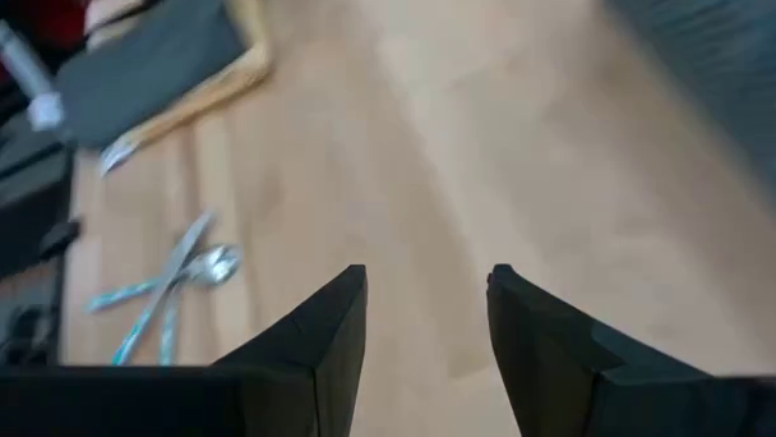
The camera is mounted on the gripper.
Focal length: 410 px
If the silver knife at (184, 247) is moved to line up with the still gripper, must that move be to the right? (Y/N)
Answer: Y
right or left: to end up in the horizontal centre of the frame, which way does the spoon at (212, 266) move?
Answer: right
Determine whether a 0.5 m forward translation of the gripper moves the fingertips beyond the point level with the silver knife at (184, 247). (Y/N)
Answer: Y
